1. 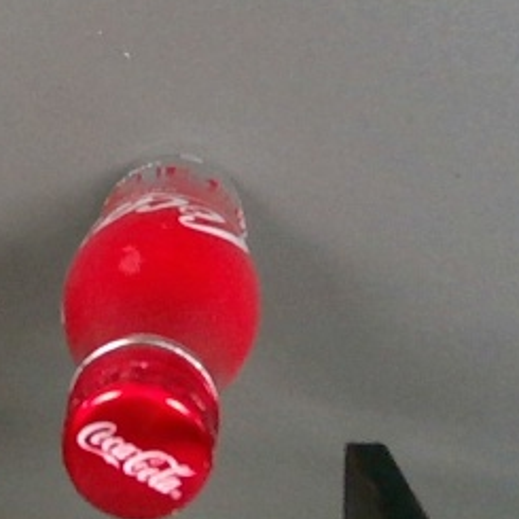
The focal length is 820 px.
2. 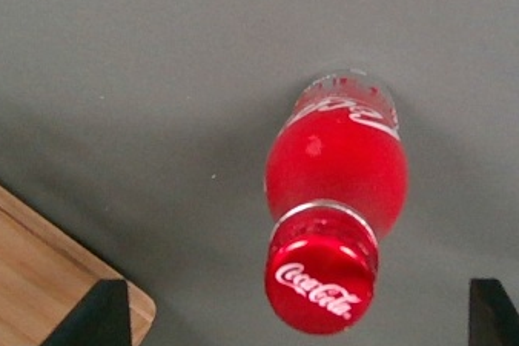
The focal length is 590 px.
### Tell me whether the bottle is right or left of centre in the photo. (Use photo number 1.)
left

